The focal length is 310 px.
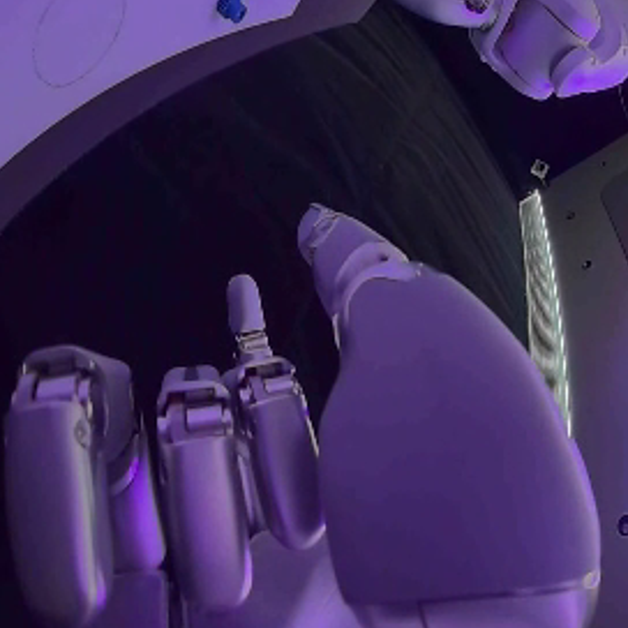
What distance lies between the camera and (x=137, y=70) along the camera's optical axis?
204mm

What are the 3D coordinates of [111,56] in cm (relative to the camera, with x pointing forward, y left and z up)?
(16.8, 14.5, 14.7)

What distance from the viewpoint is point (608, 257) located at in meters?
1.459

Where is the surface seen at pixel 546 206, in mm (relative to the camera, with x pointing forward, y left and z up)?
(2329, -2130, 838)

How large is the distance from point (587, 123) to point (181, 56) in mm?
3252

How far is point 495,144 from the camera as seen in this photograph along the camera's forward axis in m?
2.483

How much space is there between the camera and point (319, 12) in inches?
17.50

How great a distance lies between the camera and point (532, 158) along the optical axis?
241.0 cm

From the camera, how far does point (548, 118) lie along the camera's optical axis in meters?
2.108

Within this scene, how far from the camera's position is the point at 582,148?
2.072 meters

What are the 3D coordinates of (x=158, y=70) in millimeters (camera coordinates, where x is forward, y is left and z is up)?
(248, 152, 188)

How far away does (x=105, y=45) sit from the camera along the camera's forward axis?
0.506ft

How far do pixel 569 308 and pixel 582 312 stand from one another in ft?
0.400

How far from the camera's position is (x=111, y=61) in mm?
172

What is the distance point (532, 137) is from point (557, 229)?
31.93 inches

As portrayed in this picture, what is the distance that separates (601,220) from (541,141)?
3.236 ft
